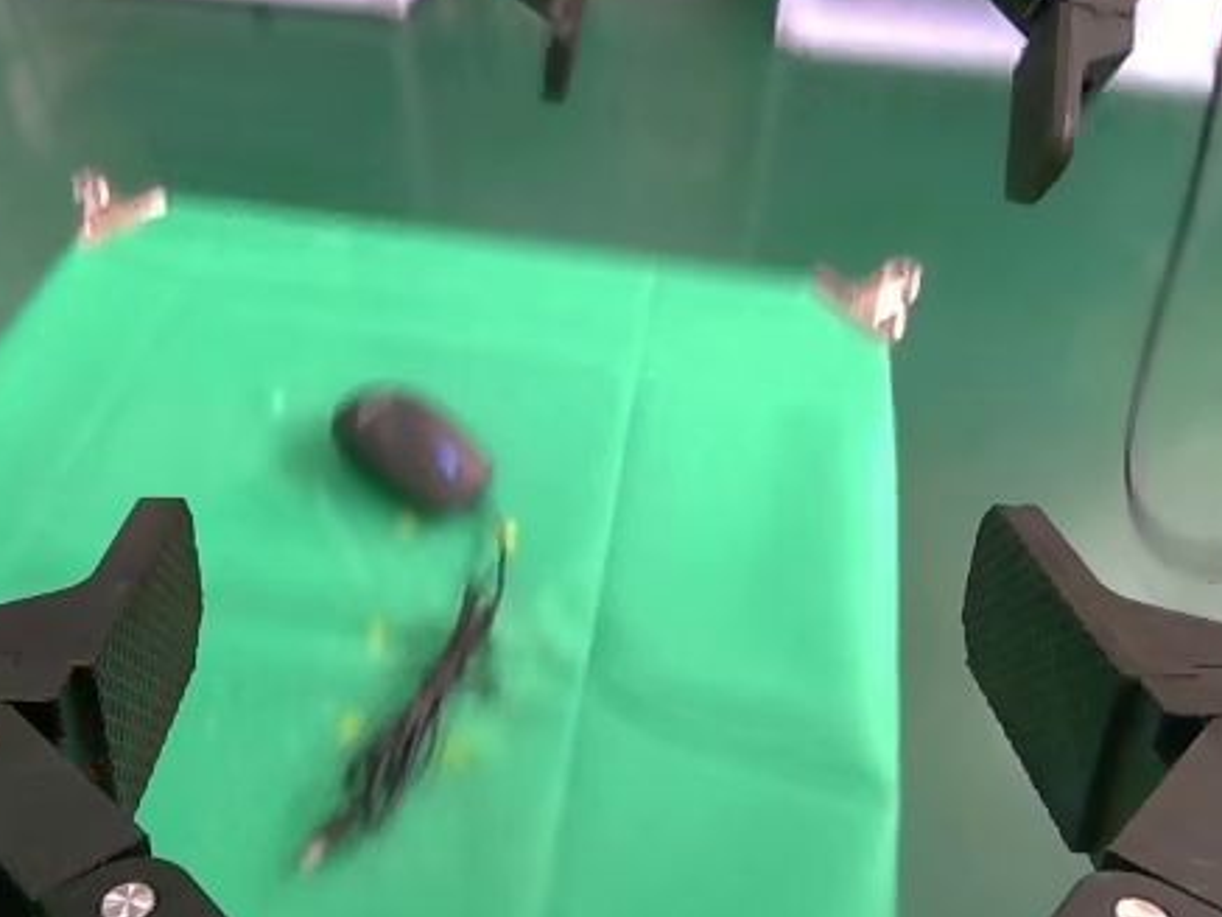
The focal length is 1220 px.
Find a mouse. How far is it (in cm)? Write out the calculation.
Position in the image: (409, 451)
Edge pixels: (347, 401), (480, 499)
Size in pixels = sqrt((480 - 347)**2 + (499 - 401)**2) = 165 px
Real size ~ 9.0 cm
Distance = focal length * real size / size in pixels = 1220 * 9.0 / 165 = 66.5 cm
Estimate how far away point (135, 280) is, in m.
0.774
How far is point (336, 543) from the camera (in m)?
0.638
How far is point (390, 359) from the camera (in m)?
0.727
